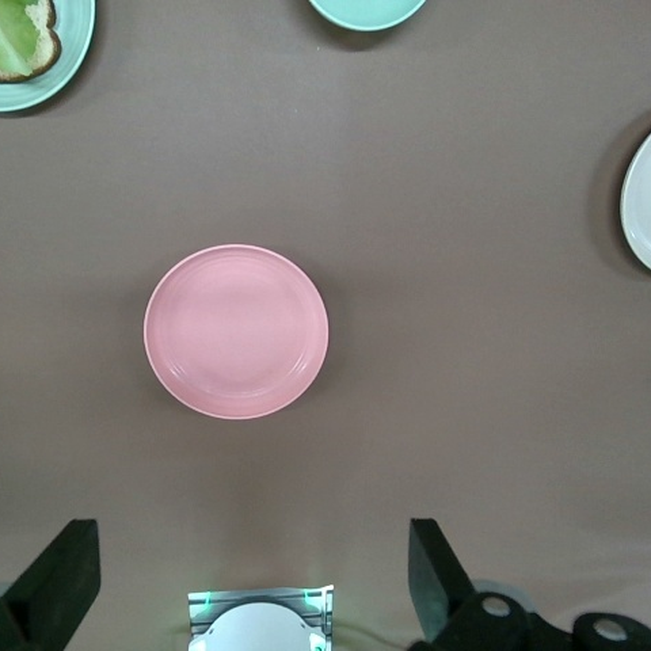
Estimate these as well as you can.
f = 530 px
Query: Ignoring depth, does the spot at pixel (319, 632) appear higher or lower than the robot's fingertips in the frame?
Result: In the frame, the spot at pixel (319, 632) appears lower than the robot's fingertips.
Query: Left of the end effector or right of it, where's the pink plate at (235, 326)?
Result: Left for the pink plate.
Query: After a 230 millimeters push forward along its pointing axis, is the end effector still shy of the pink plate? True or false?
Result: True.
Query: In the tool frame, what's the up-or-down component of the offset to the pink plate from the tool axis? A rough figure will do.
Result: Move 31 millimeters up.
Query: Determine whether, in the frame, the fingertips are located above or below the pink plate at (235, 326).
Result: The fingertips appear below the pink plate at (235, 326) in the frame.
